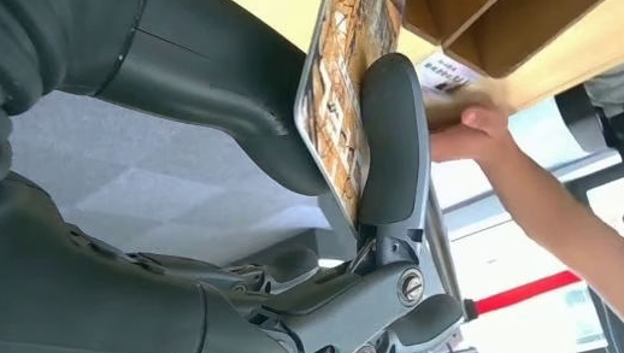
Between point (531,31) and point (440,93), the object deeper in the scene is point (440,93).
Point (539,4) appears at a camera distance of 0.24 meters.
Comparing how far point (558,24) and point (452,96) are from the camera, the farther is point (452,96).
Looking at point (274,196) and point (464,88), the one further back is point (274,196).
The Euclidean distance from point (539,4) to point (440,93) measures 0.27 meters.
